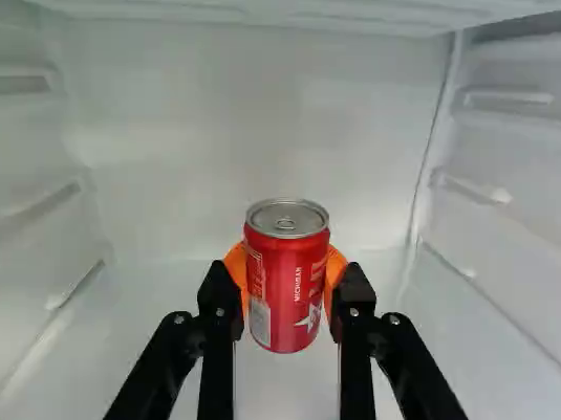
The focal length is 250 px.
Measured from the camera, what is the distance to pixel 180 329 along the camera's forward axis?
119 millimetres

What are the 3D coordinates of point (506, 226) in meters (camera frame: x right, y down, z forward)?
(0.213, 0.016, 0.226)

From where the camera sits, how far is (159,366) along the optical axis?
10.1 centimetres

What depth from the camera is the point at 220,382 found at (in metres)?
0.094

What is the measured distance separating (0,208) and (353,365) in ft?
0.895

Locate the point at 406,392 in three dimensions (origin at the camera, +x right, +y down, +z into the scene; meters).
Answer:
(0.051, 0.075, 0.100)

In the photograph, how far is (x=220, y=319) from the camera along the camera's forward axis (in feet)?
0.400

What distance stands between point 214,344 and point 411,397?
0.273ft

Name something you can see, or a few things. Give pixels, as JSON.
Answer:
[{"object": "red can", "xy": [287, 278]}]

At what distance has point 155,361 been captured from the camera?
10.2cm

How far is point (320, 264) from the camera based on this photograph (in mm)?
118

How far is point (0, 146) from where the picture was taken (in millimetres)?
197

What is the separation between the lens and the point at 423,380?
9.3 cm
